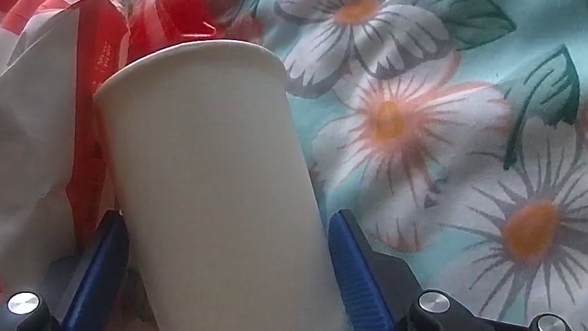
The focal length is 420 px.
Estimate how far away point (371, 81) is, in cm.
13.9
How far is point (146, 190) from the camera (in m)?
0.101
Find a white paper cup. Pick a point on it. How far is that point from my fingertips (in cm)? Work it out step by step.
Where the fingertips would meet: at (237, 234), depth ≈ 12.9 cm
White paper cup: at (214, 203), depth ≈ 9.6 cm
Ahead = object depth − fingertip depth = 9.6 − 12.9 = -3.3 cm
Right of the fingertips ≈ -0.5 cm
Down from the fingertips ≈ -1.7 cm
Straight-line distance = √(ahead² + right² + down²) = √((-3.3)² + (-0.5)² + (-1.7)²) = 3.7 cm
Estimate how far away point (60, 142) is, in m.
0.105
